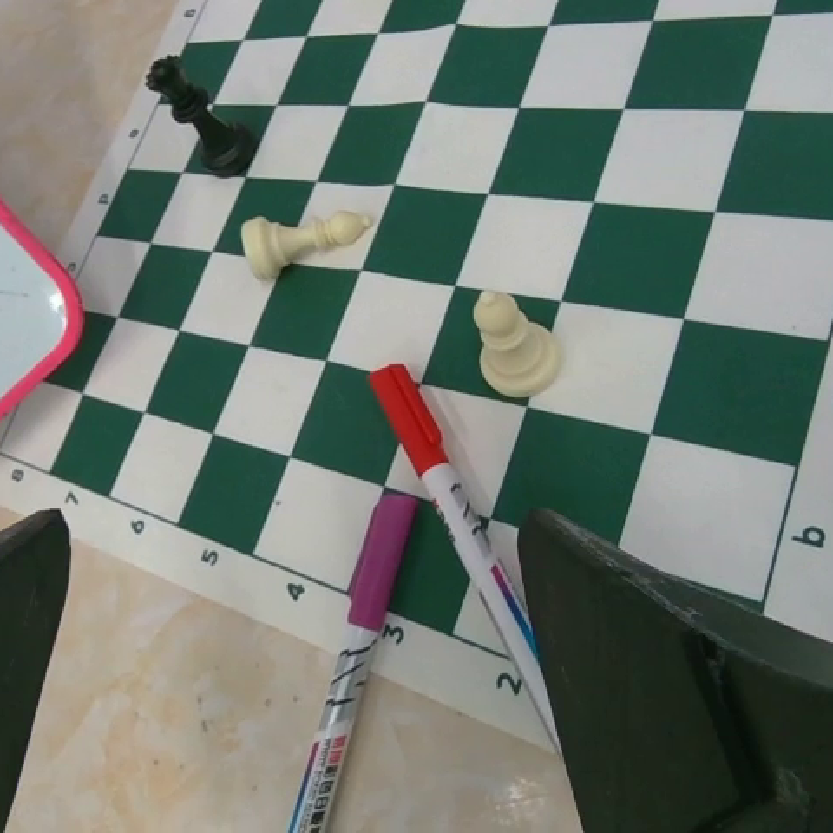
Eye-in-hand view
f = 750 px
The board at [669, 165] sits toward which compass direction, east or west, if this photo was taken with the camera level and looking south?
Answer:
west
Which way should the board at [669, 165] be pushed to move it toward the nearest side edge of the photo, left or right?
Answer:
right
